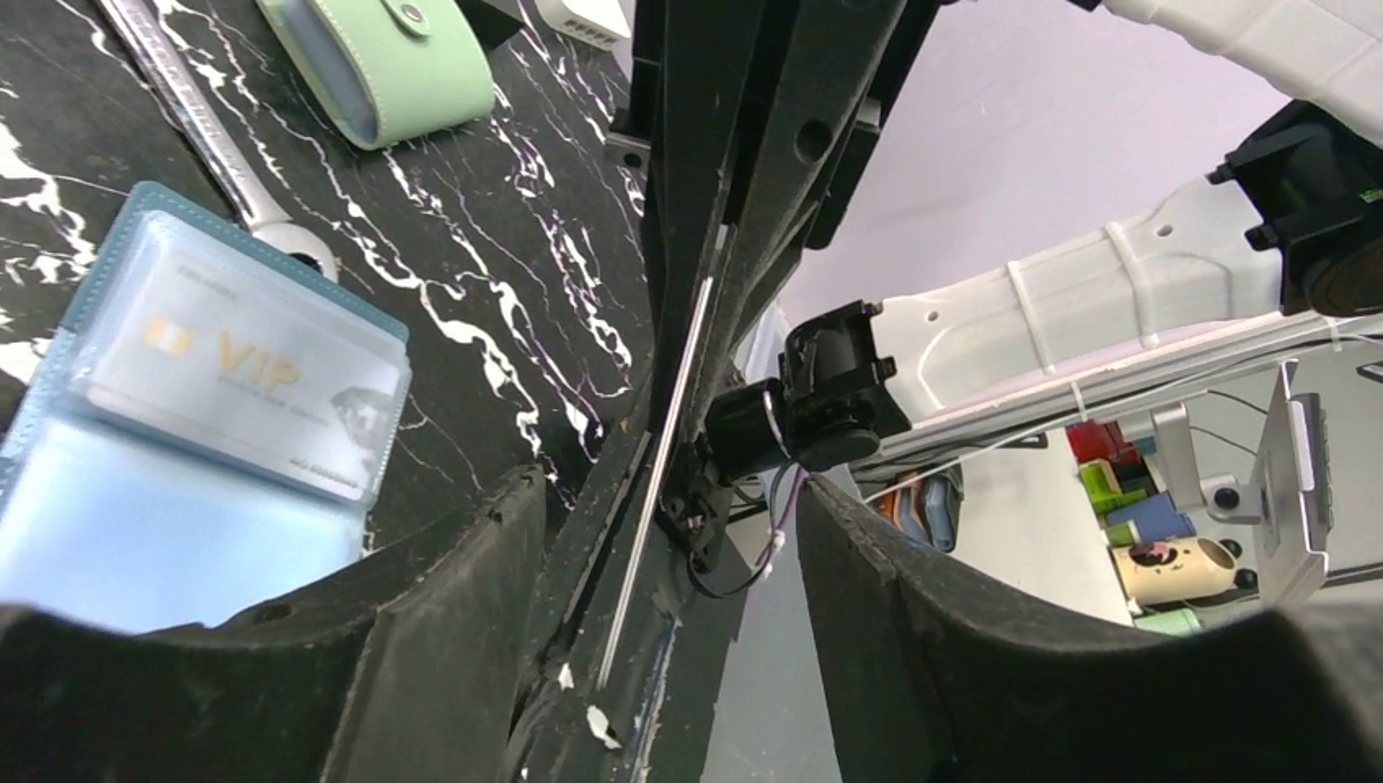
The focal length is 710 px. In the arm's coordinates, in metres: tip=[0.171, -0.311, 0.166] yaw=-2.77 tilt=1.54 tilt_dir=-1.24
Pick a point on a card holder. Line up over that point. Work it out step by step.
Card holder: pixel (199, 441)
Spot straight below the gripper: (253, 619)
Offset right in the image ≈ -0.041 m
Offset up in the image ≈ 0.038 m
Image right, in the arm's axes = (cos(yaw), sin(yaw)) = (cos(-2.77), sin(-2.77)) = (-0.932, -0.363)
Image up, in the arm's axes = (-sin(yaw), cos(yaw)) = (0.363, -0.932)
Move = offset right × image right + offset up × image up = -0.041 × (-0.932, -0.363) + 0.038 × (0.363, -0.932) = (0.052, -0.021) m
Target = tip + move = (0.171, -0.311) + (0.052, -0.021) = (0.223, -0.332) m
Length of the move = √(0.052² + (-0.021)²) = 0.056 m
Lined up before the move (within 0.02 m)? 0.056 ≥ 0.02, so no
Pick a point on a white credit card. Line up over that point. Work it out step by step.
White credit card: pixel (232, 366)
Spot straight below the gripper: (253, 619)
Offset right in the image ≈ -0.043 m
Offset up in the image ≈ 0.064 m
Image right, in the arm's axes = (cos(yaw), sin(yaw)) = (cos(-2.77), sin(-2.77)) = (-0.932, -0.363)
Image up, in the arm's axes = (-sin(yaw), cos(yaw)) = (0.363, -0.932)
Move = offset right × image right + offset up × image up = -0.043 × (-0.932, -0.363) + 0.064 × (0.363, -0.932) = (0.063, -0.044) m
Target = tip + move = (0.171, -0.311) + (0.063, -0.044) = (0.234, -0.355) m
Length of the move = √(0.063² + (-0.044)²) = 0.077 m
Lined up before the move (within 0.02 m)? 0.077 ≥ 0.02, so no
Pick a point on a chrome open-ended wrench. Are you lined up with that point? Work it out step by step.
Chrome open-ended wrench: pixel (266, 221)
Spot straight below the gripper: (253, 619)
Offset right in the image ≈ -0.051 m
Offset up in the image ≈ 0.137 m
Image right, in the arm's axes = (cos(yaw), sin(yaw)) = (cos(-2.77), sin(-2.77)) = (-0.932, -0.363)
Image up, in the arm's axes = (-sin(yaw), cos(yaw)) = (0.363, -0.932)
Move = offset right × image right + offset up × image up = -0.051 × (-0.932, -0.363) + 0.137 × (0.363, -0.932) = (0.097, -0.109) m
Target = tip + move = (0.171, -0.311) + (0.097, -0.109) = (0.268, -0.420) m
Length of the move = √(0.097² + (-0.109)²) = 0.146 m
Lined up (within 0.02 m)? 0.146 ≥ 0.02, so no
